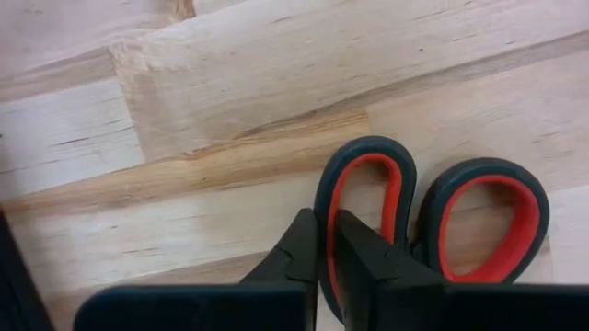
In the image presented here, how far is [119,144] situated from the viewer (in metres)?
0.110

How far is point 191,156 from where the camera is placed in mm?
108

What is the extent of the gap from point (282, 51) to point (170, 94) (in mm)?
42

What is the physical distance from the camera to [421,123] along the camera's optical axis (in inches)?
3.83

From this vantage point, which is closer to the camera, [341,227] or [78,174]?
[341,227]

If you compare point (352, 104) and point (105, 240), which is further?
point (105, 240)

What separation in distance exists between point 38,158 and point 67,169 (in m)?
0.013

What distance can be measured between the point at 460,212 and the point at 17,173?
0.169 metres

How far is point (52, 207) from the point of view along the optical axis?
0.389 ft

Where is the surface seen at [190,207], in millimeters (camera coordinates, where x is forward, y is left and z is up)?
(112, 40, -15)

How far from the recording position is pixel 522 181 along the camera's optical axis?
0.302 feet

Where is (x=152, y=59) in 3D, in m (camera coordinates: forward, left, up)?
(0.103, 0.050, 0.038)

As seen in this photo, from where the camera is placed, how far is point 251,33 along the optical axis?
9.8cm

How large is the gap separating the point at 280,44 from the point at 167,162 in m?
0.058

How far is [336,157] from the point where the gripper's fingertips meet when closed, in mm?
26

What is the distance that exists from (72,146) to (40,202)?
29 millimetres

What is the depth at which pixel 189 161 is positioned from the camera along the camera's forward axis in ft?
0.356

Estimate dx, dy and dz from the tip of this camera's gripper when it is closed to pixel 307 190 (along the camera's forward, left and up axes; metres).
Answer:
(-0.004, 0.006, 0.011)

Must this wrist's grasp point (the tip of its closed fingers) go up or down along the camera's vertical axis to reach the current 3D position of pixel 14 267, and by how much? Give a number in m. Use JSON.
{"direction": "down", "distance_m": 0.020}

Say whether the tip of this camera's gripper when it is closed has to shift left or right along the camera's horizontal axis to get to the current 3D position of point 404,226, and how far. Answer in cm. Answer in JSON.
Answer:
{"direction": "right", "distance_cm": 2.6}

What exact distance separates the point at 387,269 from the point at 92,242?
11.7cm

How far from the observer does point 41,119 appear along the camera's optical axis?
112 mm

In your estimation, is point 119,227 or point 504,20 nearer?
point 504,20

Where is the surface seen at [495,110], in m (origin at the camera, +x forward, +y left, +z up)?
(0.094, -0.063, 0.018)

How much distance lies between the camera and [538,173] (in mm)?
96
